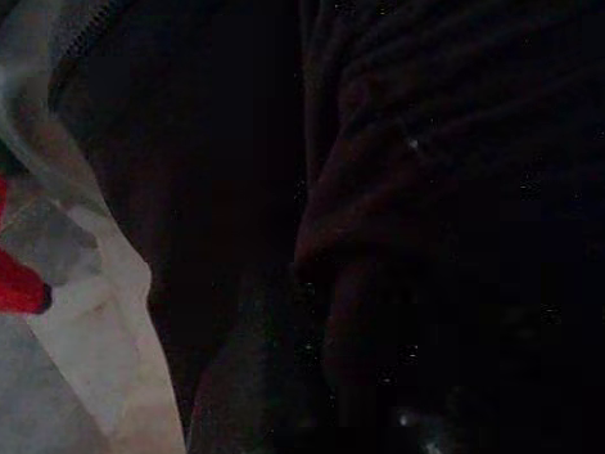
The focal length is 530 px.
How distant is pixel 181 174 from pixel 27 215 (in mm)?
1012

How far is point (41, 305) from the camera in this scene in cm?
60.8

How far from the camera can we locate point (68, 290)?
34.90 inches

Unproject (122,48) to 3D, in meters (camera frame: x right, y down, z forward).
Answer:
(-0.032, -0.031, 0.092)

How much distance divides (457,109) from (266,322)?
3.5cm

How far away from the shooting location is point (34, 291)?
23.55 inches

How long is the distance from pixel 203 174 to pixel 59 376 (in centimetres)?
83.0

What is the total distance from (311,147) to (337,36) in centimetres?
1.6

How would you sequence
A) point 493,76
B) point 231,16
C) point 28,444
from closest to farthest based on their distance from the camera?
point 493,76 → point 231,16 → point 28,444

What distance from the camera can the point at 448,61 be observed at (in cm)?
6.3

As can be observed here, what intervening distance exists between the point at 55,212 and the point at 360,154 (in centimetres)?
103.4

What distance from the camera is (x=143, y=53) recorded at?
9.1 cm

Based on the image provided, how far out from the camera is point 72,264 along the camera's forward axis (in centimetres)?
91.4

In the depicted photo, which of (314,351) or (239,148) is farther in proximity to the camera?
(239,148)

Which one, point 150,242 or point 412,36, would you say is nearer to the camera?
point 412,36

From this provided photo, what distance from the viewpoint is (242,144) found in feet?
0.299

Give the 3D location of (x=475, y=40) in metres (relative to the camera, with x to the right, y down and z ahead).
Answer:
(0.021, -0.022, 0.063)

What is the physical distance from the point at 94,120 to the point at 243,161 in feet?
0.103

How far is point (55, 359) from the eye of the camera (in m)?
0.817

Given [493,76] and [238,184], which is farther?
[238,184]

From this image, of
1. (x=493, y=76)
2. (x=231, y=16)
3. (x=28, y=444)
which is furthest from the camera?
(x=28, y=444)

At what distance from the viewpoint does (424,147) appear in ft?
0.203

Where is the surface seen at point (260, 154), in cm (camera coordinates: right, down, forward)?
(-0.7, -1.2, 9.1)
